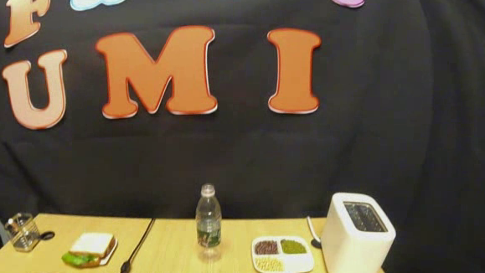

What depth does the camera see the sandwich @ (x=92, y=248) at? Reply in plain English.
It's 54.3 centimetres away.

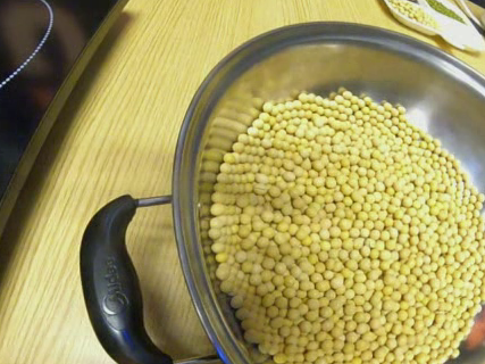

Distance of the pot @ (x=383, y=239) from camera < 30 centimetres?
Yep.

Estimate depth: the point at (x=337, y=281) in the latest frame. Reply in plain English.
The camera is 19.4 centimetres from the point at (x=337, y=281) in the latest frame.

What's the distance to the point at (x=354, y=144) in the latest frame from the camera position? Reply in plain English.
About 24.6 centimetres from the camera.

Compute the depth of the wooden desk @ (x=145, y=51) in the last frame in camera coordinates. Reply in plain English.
Roughly 28.9 centimetres.

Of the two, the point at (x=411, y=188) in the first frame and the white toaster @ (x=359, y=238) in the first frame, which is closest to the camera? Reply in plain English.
The white toaster @ (x=359, y=238) in the first frame is nearer the lens.

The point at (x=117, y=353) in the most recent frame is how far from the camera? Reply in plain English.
Around 10.9 centimetres.

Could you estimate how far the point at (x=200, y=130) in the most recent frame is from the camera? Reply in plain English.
I'd say 16.5 centimetres.

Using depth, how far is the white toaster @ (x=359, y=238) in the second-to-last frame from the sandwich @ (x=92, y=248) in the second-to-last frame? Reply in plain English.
Around 63.6 centimetres.

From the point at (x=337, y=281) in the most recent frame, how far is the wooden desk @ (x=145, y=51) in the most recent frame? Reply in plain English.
Best guess: 25.1 centimetres.

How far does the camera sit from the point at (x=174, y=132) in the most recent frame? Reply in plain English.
24.7 centimetres from the camera.

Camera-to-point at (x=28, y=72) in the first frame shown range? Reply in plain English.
Maybe 72.9 centimetres.

